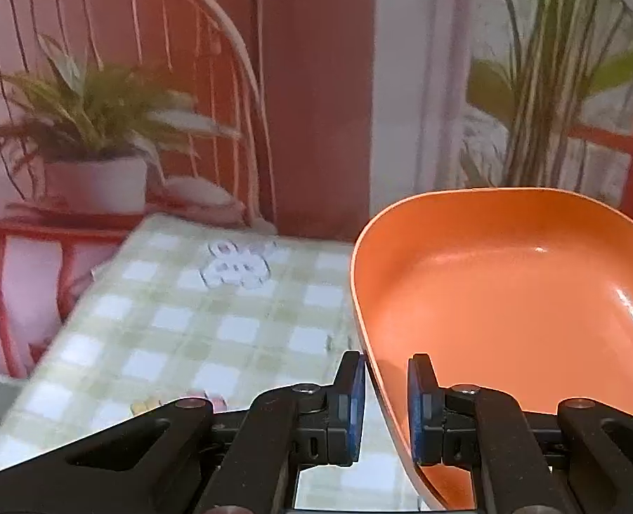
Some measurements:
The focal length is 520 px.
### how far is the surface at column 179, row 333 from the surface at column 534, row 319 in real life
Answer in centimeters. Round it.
34 centimeters

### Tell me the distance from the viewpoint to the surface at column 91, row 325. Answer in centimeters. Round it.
47 centimeters

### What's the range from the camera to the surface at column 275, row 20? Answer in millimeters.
459 millimeters

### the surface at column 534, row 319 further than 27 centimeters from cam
no

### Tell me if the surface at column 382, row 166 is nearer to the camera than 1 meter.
yes

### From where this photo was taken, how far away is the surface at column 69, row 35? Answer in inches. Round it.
19 inches

